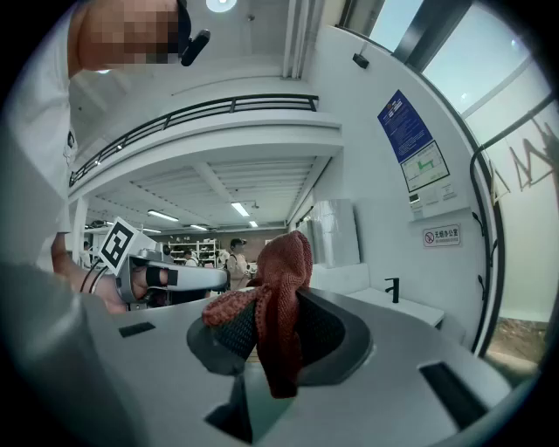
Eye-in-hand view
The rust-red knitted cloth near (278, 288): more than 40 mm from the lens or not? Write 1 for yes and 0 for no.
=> 1
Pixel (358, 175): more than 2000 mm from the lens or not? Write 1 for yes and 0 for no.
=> 0
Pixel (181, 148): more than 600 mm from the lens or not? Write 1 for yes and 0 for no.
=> 1
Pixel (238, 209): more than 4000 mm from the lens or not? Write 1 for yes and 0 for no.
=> 0
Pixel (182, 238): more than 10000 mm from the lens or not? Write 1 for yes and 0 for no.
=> 0
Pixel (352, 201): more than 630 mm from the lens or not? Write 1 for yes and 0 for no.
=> 1
